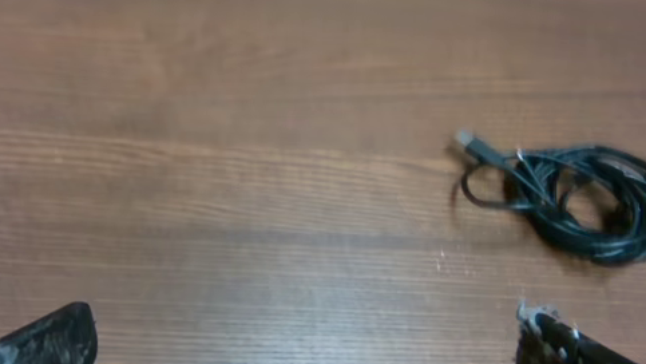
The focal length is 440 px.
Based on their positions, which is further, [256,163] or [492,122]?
[492,122]

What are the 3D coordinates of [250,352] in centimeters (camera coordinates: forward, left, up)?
(24.7, 4.1, -9.7)

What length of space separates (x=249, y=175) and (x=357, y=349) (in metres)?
0.139

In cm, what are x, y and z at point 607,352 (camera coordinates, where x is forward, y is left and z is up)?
(7.4, -4.8, -2.9)

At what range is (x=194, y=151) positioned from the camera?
31.7 centimetres

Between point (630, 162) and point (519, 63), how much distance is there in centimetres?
16.1

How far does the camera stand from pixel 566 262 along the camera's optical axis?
12.78 inches

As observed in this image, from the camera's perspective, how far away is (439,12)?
1.594ft

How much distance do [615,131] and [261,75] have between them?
34.3 cm

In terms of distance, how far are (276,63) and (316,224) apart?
16.4 centimetres

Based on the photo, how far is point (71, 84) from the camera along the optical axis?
0.330 m

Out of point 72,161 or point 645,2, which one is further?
point 645,2

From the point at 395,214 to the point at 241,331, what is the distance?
136 millimetres

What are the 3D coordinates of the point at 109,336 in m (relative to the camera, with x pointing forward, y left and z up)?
(0.236, 0.118, -0.085)

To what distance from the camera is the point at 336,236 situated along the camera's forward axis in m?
0.301

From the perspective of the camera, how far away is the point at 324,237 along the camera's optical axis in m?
0.298

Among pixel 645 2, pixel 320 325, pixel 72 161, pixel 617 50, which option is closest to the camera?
pixel 320 325

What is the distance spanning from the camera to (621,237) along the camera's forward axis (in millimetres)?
309

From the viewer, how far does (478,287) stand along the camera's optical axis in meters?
0.299

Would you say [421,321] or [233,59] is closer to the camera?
[421,321]

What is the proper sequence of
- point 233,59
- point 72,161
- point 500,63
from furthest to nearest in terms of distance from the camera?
point 500,63 > point 233,59 > point 72,161

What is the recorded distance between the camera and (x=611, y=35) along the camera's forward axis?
529mm

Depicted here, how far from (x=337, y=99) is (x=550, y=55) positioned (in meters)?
0.268
